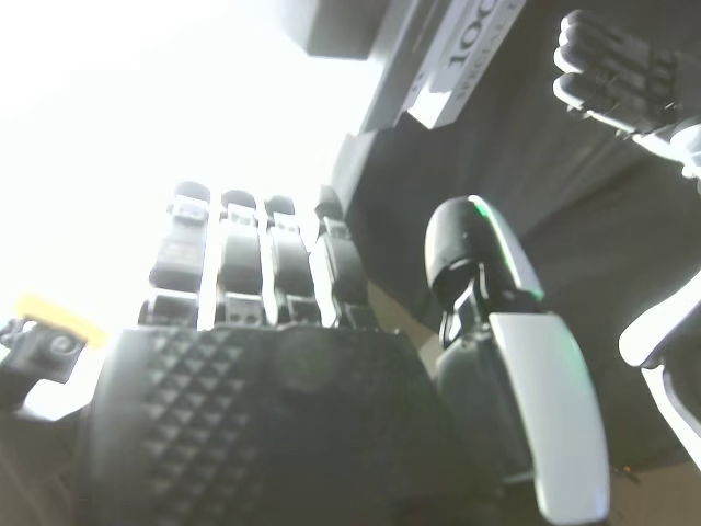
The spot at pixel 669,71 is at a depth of 13.4 in.
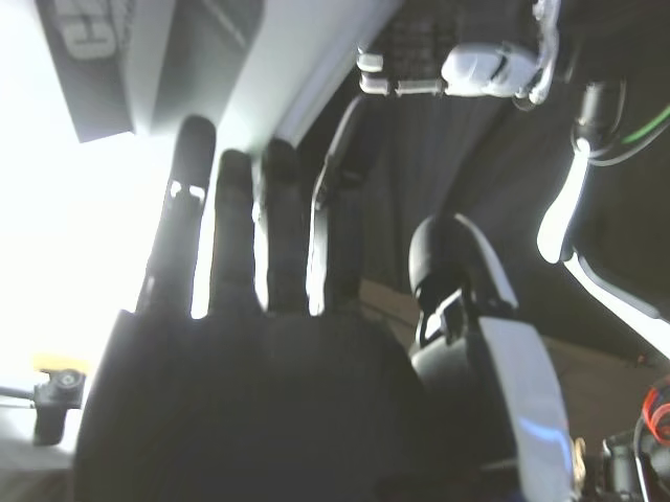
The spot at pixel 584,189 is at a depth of 23.0 in.
